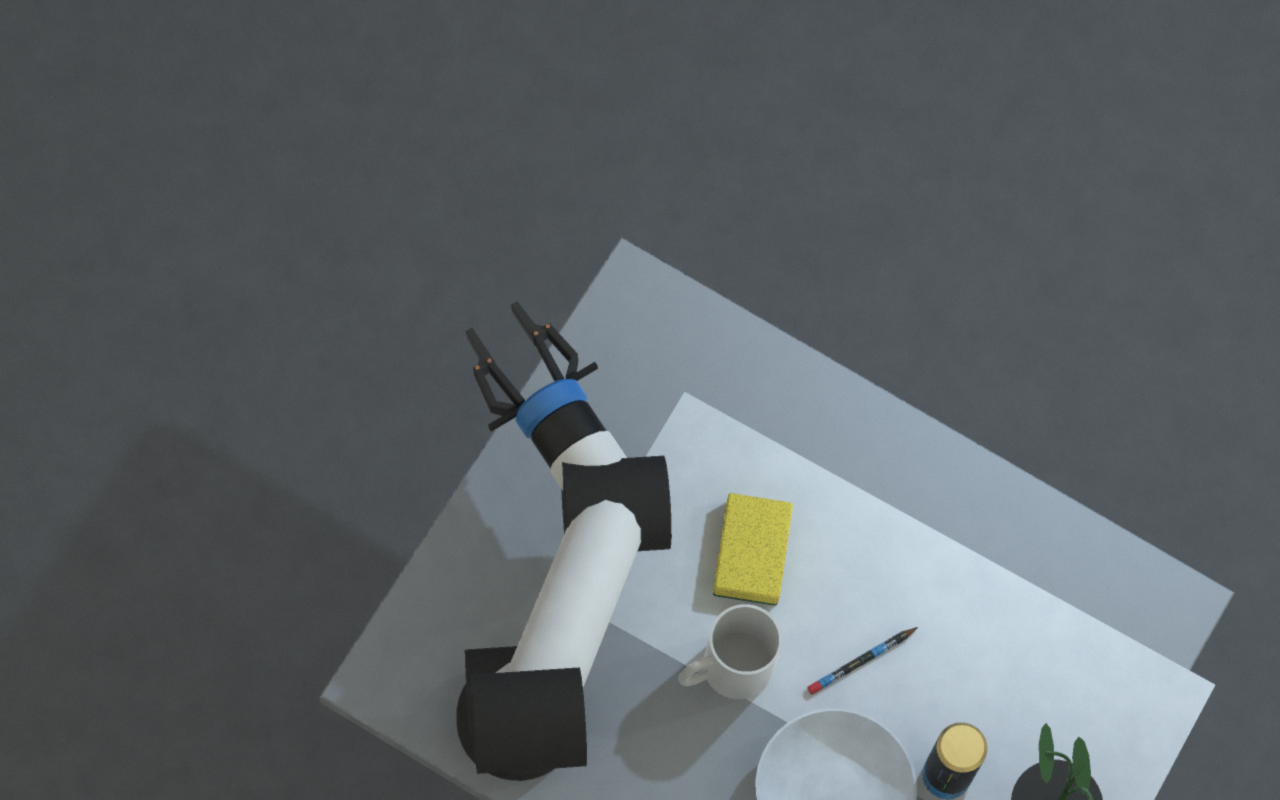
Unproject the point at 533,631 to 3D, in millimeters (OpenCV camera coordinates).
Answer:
(-107, 232, 3769)

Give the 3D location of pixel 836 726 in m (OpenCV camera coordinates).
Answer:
(0.210, 0.348, 4.008)

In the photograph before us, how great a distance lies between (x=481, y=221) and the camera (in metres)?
4.914

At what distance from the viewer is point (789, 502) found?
13.386ft

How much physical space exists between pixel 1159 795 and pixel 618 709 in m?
0.972

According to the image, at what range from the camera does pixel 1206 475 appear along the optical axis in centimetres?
484.8

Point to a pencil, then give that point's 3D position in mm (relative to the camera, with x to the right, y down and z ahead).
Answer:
(860, 661), at (237, 282, 4047)

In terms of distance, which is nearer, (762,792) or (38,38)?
(762,792)

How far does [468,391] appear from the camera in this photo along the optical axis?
15.867 feet

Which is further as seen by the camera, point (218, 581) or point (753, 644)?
point (218, 581)

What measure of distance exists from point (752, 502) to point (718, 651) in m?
0.166

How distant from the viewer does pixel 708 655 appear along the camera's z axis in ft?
12.995

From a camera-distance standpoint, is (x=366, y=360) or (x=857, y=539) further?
(x=366, y=360)

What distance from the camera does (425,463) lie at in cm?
480.2

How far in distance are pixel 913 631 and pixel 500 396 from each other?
942mm

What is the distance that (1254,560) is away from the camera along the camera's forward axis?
4814mm

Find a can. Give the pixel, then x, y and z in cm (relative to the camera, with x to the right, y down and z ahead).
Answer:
(954, 760), at (32.5, 37.3, 388.8)

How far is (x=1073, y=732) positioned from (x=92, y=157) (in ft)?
5.307

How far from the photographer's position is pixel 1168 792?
470.9 centimetres
